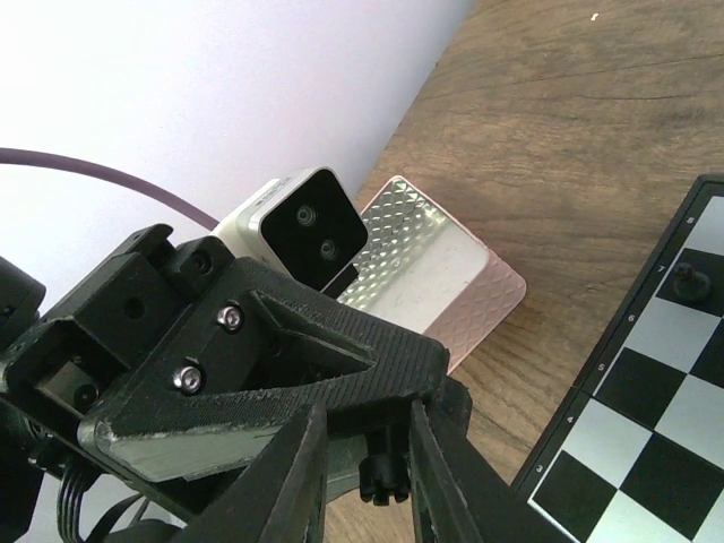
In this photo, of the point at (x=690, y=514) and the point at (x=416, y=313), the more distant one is the point at (x=416, y=313).
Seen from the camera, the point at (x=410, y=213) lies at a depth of 45.2 centimeters.
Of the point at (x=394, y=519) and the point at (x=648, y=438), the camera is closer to the point at (x=648, y=438).
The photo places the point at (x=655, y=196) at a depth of 28.1 centimeters.
